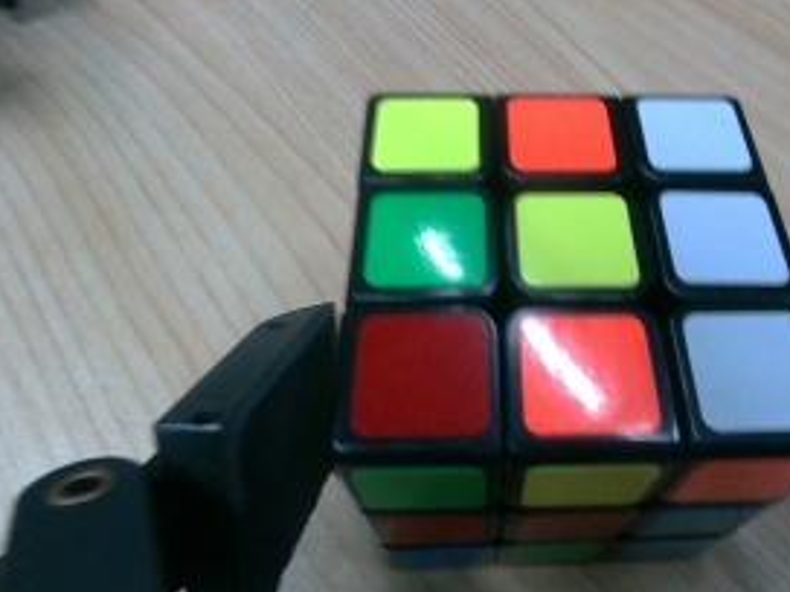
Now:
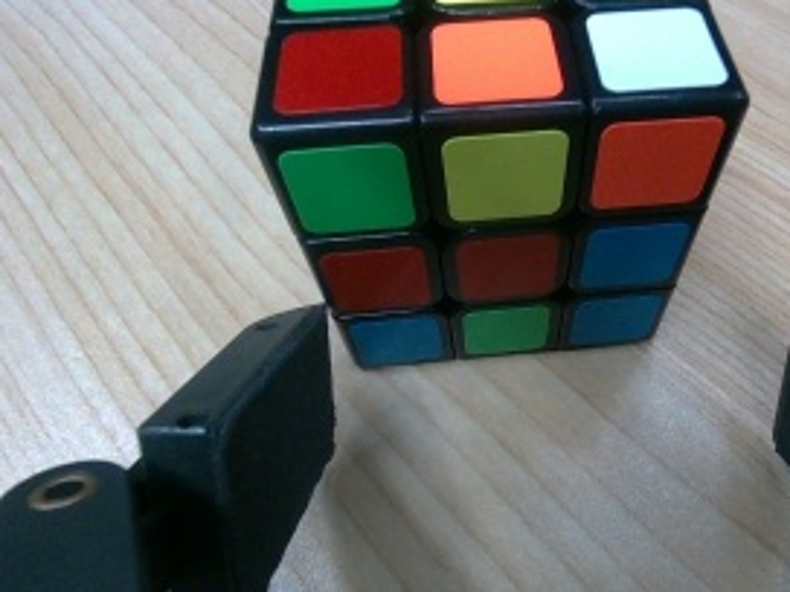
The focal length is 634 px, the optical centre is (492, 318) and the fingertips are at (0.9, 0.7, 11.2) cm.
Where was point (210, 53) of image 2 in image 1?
[255, 175]
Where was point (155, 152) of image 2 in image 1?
[193, 288]
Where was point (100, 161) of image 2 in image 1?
[135, 293]
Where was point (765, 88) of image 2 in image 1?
out of view
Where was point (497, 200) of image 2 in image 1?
[572, 496]
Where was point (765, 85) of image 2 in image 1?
out of view
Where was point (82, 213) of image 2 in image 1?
[111, 353]
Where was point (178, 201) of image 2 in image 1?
[211, 350]
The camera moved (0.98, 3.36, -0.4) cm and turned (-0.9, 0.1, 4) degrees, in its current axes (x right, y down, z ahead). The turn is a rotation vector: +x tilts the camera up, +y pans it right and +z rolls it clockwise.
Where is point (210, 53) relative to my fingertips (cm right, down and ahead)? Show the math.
Same point in image 1: (255, 175)
Lens distortion: small
Without the rotation = (255, 175) rotated by (0.9, -0.1, -4) degrees = (243, 181)
Disparity in y = 181 - 53 = 128 px
Pixels from centre = 181 - 318 = -137 px
Depth = (focal length × move down - pixels from centre × move ahead) / disparity = (634 × 3.36 - (-137) × (-0.4)) / 128 = (2130.24 - 54.8) / 128 = 2075.44 / 128 = 16.2 cm
Right of the camera = (x - centre x) × depth / focal length = (210 - 492) × 16.2 / 634 = -7.2 cm
Down from the camera = (y - centre y) × depth / focal length = (53 - 318) × 16.2 / 634 = -6.8 cm
From the fingertips = (right, down, depth) - fingertips = (-7.2, -6.8, 16.2) - (0.9, 0.7, 11.2) = (-8.1, -7.5, 5.0) cm
Would the fingertips close on that exact spot? no
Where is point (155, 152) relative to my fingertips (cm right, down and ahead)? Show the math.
Same point in image 1: (193, 288)
Lens distortion: small
Without the rotation = (193, 288) rotated by (0.9, -0.1, -4) degrees = (190, 299)
Disparity in y = 299 - 152 = 147 px
Pixels from centre = 299 - 318 = -19 px
Depth = (focal length × move down - pixels from centre × move ahead) / disparity = (634 × 3.36 - (-19) × (-0.4)) / 147 = (2130.24 - 7.6) / 147 = 2122.64 / 147 = 14.4 cm
Right of the camera = (x - centre x) × depth / focal length = (155 - 492) × 14.4 / 634 = -7.7 cm
Down from the camera = (y - centre y) × depth / focal length = (152 - 318) × 14.4 / 634 = -3.8 cm
From the fingertips = (right, down, depth) - fingertips = (-7.7, -3.8, 14.4) - (0.9, 0.7, 11.2) = (-8.6, -4.5, 3.2) cm
Would the fingertips close on that exact spot? no
